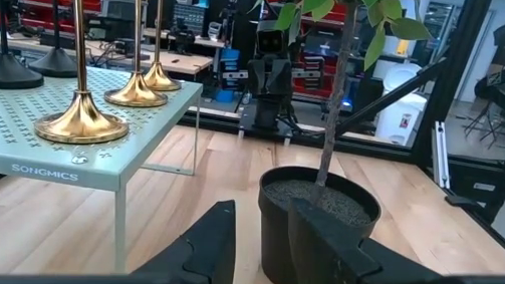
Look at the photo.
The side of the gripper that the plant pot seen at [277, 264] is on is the right.
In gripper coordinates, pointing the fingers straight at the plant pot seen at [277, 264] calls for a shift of 3.2 centimetres right and 15.6 centimetres down.
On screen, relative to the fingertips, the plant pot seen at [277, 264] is lower.
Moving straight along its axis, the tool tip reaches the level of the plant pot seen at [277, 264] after 17.1 centimetres.
